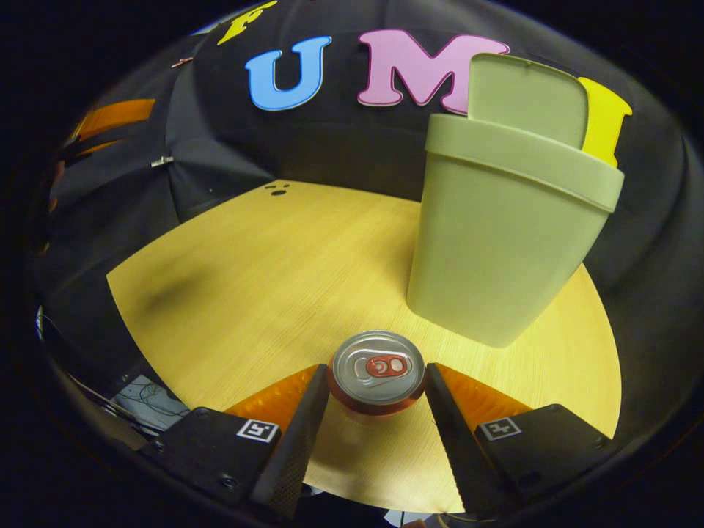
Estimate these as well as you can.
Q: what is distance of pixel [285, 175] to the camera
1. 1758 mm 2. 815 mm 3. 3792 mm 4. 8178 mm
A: 2
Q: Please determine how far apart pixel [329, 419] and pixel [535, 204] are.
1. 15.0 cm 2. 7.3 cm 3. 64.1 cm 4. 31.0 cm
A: 4
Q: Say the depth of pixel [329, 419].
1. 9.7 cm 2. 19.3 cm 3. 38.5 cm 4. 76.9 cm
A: 2
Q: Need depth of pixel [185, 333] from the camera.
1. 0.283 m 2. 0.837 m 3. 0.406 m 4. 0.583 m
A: 1
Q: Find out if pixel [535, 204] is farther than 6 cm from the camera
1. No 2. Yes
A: 2
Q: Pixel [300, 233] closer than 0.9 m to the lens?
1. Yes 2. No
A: 1
